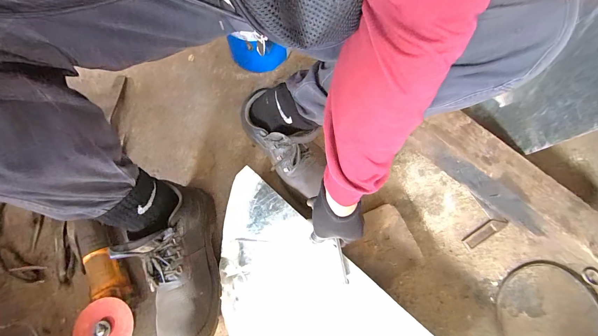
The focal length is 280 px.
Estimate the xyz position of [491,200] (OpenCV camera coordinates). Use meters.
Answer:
(0.410, 0.070, 0.586)

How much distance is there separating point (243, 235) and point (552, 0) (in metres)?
0.533

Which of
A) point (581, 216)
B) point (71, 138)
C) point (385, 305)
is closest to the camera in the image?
point (71, 138)

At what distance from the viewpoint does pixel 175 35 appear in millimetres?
385

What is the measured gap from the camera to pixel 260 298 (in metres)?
0.519

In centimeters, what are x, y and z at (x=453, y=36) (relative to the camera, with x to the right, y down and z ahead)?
(11.9, -10.2, 21.3)

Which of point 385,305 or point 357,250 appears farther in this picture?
point 357,250

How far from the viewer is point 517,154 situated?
55.2 centimetres

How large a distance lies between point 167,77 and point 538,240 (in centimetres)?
94.1

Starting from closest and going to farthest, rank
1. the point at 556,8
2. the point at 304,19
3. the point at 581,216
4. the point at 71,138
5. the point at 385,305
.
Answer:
the point at 304,19, the point at 556,8, the point at 71,138, the point at 385,305, the point at 581,216

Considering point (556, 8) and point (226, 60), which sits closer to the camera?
point (556, 8)

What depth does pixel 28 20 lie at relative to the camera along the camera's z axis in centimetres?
25.6

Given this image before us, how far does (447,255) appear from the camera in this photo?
586 mm

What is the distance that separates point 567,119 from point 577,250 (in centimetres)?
25.4

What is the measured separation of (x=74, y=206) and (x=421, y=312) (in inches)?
24.68

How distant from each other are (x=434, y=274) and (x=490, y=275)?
0.120 meters

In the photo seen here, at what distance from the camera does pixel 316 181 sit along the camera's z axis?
566 millimetres

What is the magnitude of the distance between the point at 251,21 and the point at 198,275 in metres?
0.416

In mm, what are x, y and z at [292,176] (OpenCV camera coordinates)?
(-13, 17, 564)

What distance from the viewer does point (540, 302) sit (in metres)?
0.566

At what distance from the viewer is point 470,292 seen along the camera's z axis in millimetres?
566

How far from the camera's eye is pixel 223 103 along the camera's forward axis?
686mm

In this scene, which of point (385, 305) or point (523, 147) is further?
point (523, 147)
